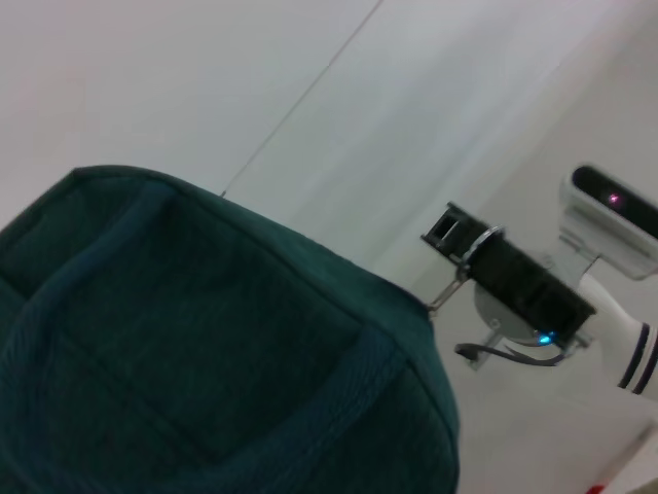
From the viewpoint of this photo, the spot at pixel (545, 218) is 1588 mm away.
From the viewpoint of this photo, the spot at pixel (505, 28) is 949 mm away.
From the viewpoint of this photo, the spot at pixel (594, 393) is 1575 mm away.
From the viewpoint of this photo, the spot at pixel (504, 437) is 1604 mm away.
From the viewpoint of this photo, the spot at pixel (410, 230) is 1302 mm away.
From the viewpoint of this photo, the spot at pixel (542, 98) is 1338 mm away.
